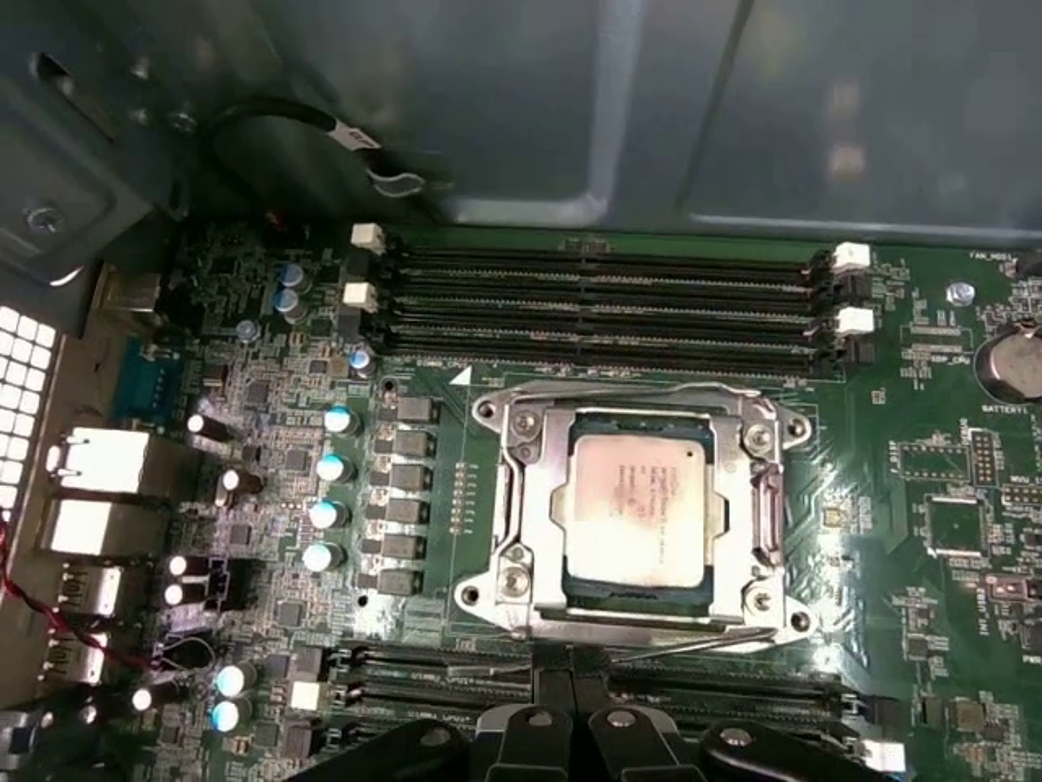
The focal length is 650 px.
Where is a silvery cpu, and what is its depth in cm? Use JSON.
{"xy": [639, 507], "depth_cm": 18.4}
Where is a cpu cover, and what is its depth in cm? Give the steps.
Position in the image: (761, 491)
Opposite edges: (495, 505), (784, 521)
Span in the image = √((784 − 495)² + (521 − 505)²) = 289 px
Actual span ≈ 8.3 cm
Distance from the camera = focal length × actual span / span in the image = 650 × 8.3 / 289 = 18.7 cm
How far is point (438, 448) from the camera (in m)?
0.200
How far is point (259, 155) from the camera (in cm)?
18.5
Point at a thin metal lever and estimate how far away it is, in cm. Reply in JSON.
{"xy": [738, 636], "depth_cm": 17.9}
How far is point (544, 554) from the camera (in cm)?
18.4
